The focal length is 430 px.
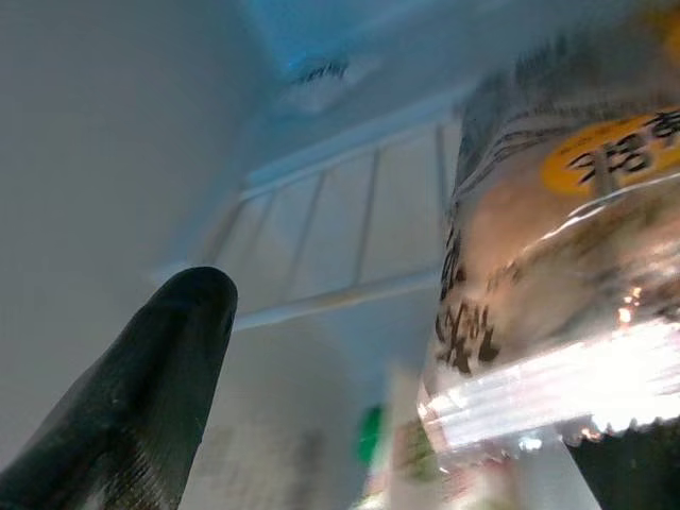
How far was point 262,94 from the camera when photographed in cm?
29.5

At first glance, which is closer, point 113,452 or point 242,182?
point 113,452

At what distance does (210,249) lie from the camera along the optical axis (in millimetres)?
202

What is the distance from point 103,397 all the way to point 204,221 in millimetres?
157

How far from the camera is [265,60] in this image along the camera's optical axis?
12.15 inches

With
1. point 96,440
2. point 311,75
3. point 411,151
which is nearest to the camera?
point 96,440

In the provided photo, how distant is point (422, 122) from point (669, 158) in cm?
14.0

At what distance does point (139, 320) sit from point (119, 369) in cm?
1.2

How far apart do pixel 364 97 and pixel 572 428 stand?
0.679ft

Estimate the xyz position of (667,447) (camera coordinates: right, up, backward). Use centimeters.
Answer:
(4.5, -2.6, -5.8)

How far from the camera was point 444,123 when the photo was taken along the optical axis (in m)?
0.188

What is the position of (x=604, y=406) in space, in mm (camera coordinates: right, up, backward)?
(38, -22, -61)

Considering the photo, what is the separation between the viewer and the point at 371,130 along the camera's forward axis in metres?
0.211

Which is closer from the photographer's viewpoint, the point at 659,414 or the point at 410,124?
the point at 659,414

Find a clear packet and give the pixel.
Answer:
(563,265)

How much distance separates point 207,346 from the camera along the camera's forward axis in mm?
82

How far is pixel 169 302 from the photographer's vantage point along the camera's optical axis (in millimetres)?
79

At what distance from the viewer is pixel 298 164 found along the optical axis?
0.227 meters
